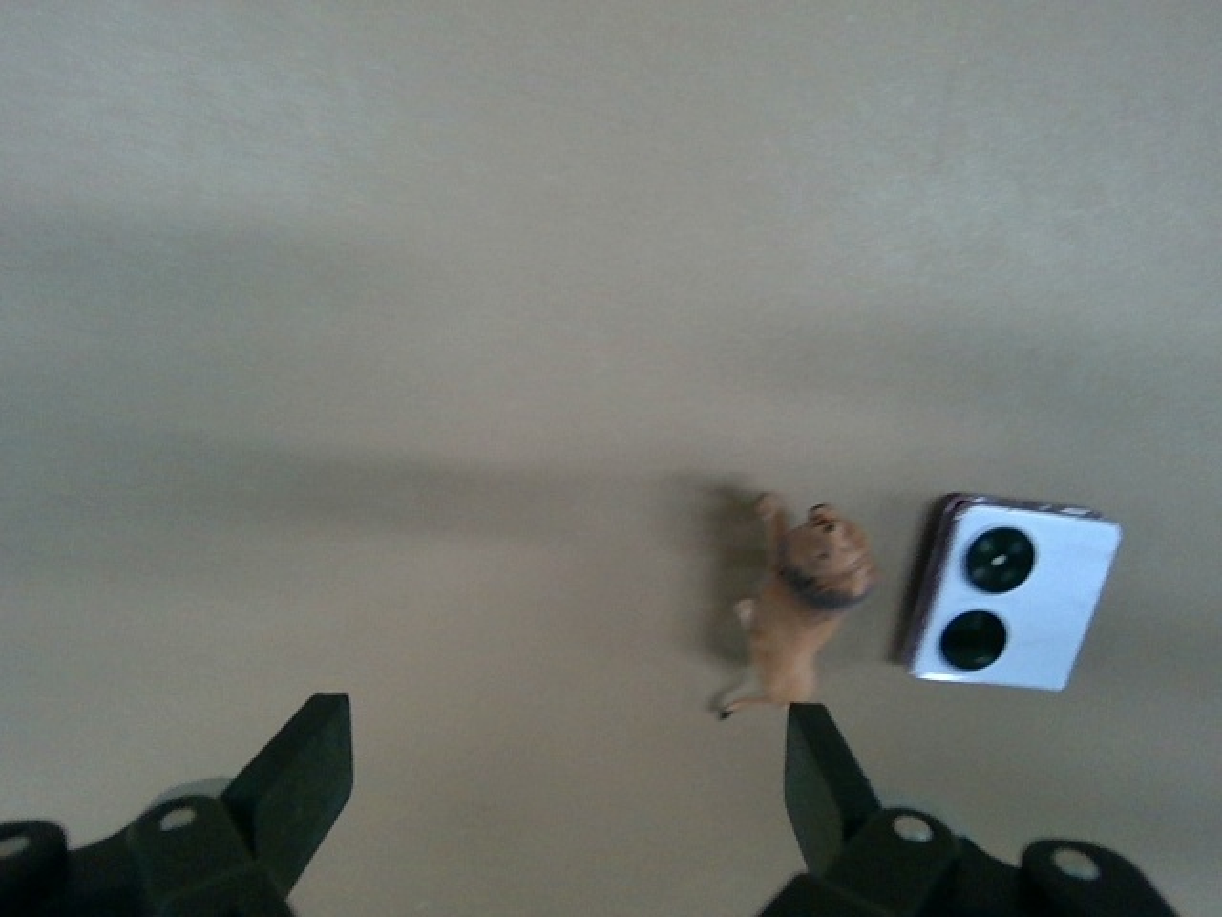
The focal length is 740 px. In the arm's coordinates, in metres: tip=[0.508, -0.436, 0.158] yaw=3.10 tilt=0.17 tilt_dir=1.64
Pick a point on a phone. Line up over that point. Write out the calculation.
Phone: at (1016, 568)
Spot straight below the gripper: (585, 515)
Offset right in the picture ≈ 0.183 m
Offset up in the picture ≈ -0.024 m
Picture right, in the arm's axes = (cos(yaw), sin(yaw)) = (cos(3.10), sin(3.10)) = (-0.999, 0.042)
Picture up, in the arm's axes = (-sin(yaw), cos(yaw)) = (-0.042, -0.999)
Move = offset right × picture right + offset up × picture up = 0.183 × (-0.999, 0.042) + (-0.024) × (-0.042, -0.999) = (-0.182, 0.032) m
Target = tip + move = (0.508, -0.436) + (-0.182, 0.032) = (0.326, -0.404) m
Distance to move = √((-0.182)² + 0.032²) = 0.185 m
Lined up to begin with (within 0.02 m)? 0.185 ≥ 0.02, so no
